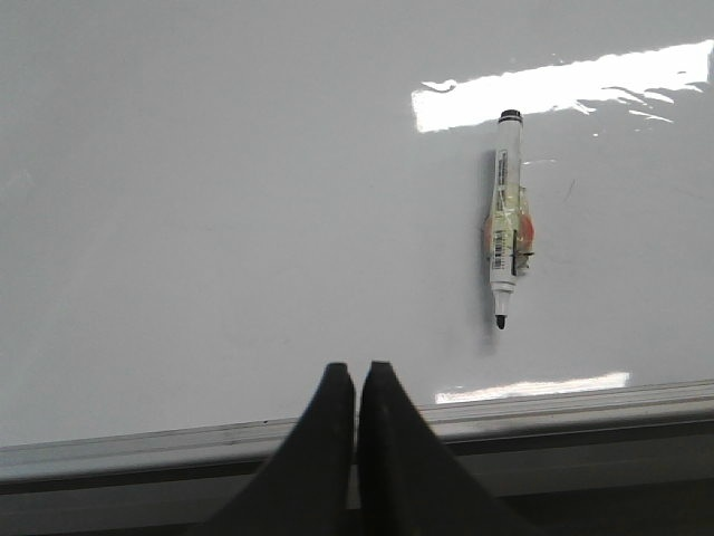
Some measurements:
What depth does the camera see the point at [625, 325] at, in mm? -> about 326 millimetres
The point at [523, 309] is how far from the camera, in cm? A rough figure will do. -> about 33 centimetres
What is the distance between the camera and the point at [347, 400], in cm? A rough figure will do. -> about 10 centimetres
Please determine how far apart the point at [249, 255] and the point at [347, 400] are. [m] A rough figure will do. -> about 0.27 metres
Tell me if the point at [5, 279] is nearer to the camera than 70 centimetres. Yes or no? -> yes
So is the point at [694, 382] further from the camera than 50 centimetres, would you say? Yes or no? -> no
